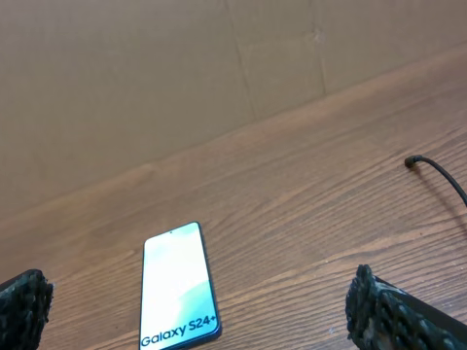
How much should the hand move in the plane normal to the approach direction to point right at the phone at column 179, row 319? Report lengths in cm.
Left 2.1 centimetres; down 17.0 centimetres.
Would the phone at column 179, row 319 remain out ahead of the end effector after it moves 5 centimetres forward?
Yes.
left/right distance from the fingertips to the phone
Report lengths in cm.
Left 2.1 centimetres.
